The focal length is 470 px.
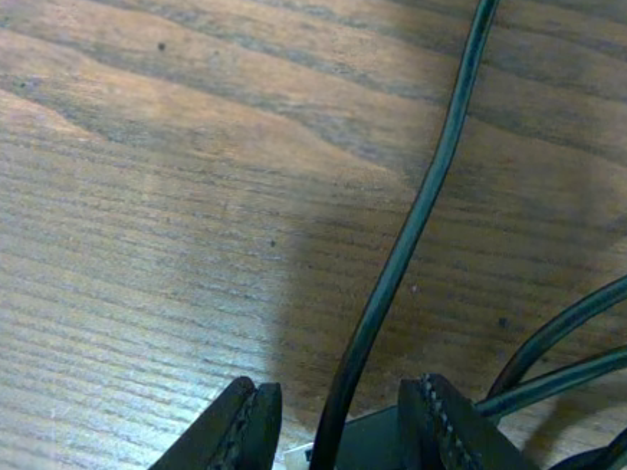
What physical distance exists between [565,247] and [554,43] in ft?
0.174

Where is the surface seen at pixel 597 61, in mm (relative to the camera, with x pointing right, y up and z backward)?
(73, 45, -116)

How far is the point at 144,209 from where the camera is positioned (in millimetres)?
127

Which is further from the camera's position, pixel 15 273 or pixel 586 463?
pixel 15 273

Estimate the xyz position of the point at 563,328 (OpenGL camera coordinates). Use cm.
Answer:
(6.2, -2.3, -11.2)

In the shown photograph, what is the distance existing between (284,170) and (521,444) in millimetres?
91

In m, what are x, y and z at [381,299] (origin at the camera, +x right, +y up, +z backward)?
(0.017, -0.016, -0.118)

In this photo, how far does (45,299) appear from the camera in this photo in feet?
0.419

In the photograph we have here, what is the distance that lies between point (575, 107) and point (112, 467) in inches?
5.98

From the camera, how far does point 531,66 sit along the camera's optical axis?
11.8 centimetres

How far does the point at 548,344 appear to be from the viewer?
11.2 cm

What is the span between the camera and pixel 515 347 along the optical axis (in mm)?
114

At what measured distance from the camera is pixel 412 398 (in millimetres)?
94

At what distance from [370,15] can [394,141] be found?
0.035 metres

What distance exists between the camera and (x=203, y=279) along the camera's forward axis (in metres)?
0.124

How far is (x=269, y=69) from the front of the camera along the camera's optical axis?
12.6cm

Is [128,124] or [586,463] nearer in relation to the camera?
[586,463]

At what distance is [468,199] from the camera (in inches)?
4.63

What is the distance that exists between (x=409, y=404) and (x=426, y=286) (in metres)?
0.031

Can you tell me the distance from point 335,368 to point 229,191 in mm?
53
